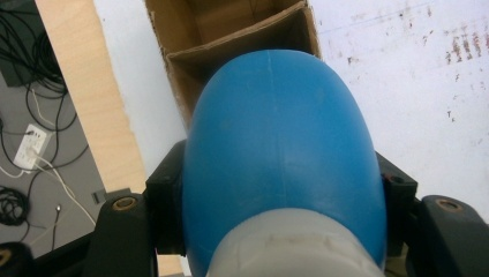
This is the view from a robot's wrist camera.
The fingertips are 9.2 inches off the tabletop.
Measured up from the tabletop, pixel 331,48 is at 0.0 inches.
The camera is 13.5 inches above the tabletop.
